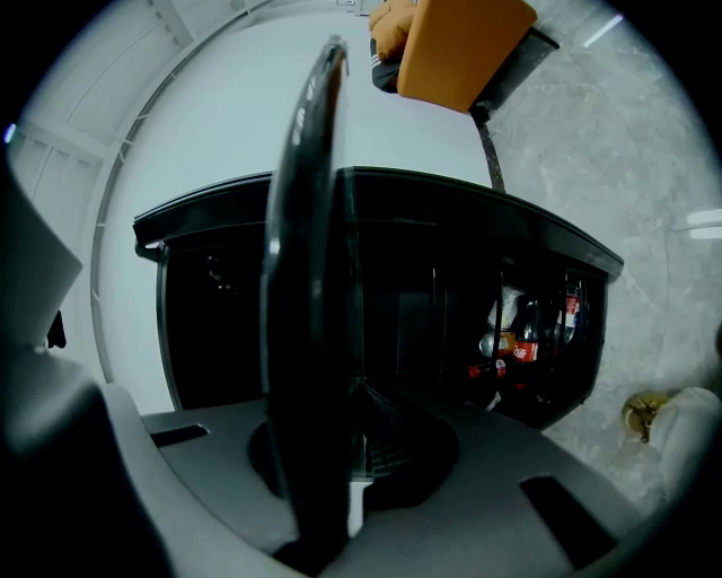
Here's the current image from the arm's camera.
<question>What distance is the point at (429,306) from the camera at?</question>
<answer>18 inches</answer>
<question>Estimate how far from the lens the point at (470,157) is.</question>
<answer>22 inches</answer>
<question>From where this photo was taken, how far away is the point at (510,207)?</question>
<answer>5 inches</answer>
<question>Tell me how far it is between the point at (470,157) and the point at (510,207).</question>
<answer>29 inches</answer>
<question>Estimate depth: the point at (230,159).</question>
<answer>21 inches</answer>
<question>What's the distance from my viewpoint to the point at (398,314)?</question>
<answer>19 inches</answer>
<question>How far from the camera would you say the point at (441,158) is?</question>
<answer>22 inches</answer>
